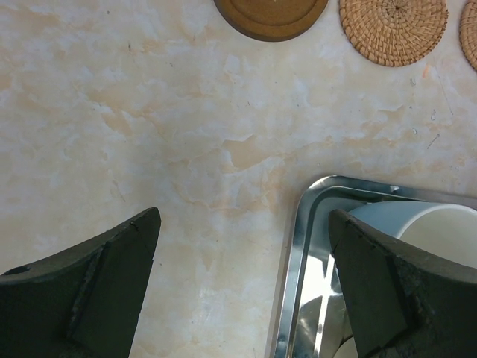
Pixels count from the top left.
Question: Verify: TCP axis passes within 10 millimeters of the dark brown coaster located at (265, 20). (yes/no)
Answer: no

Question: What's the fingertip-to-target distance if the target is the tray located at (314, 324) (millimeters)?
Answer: 176 millimeters

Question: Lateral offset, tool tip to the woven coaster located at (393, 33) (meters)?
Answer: 0.138 meters right

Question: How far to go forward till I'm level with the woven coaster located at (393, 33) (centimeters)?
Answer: 19.8 centimeters

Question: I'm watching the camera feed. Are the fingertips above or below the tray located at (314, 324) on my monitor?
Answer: above

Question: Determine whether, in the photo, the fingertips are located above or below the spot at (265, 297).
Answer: above

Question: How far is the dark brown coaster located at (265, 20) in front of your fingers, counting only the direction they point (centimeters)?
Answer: 18.8 centimeters

